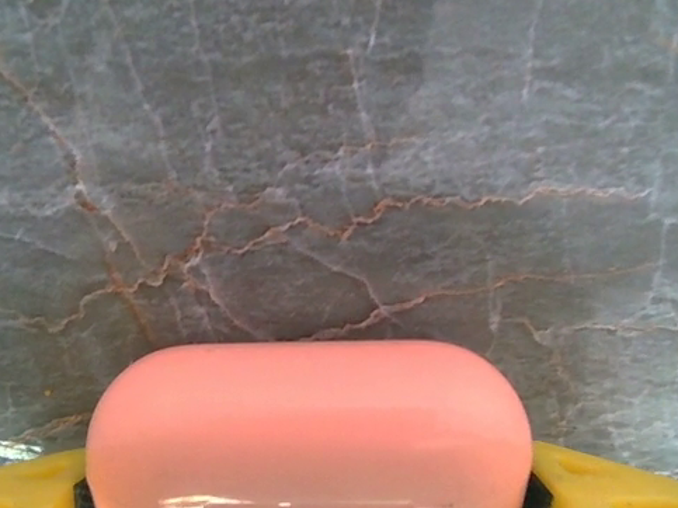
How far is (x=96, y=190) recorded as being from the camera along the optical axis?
0.234 feet

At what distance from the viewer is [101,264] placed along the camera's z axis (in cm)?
7.5

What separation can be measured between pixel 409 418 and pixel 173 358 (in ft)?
0.107

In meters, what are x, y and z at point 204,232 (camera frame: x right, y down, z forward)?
(-0.019, -0.003, 0.074)

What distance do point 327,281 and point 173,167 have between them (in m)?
0.026

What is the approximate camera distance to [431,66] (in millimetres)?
68

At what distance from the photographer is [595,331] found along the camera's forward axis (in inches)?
3.31

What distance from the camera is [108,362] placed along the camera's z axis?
0.082 metres

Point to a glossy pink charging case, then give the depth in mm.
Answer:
(308, 473), 69 mm

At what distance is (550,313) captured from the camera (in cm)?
8.3

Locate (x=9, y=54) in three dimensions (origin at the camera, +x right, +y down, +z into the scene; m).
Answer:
(-0.040, -0.024, 0.064)

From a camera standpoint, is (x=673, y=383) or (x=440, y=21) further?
(x=673, y=383)

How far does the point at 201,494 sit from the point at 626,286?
0.066 m

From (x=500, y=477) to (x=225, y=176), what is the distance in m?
0.054

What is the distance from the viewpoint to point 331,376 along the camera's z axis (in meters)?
0.072

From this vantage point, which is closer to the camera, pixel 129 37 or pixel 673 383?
pixel 129 37

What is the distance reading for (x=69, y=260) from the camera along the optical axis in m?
0.075
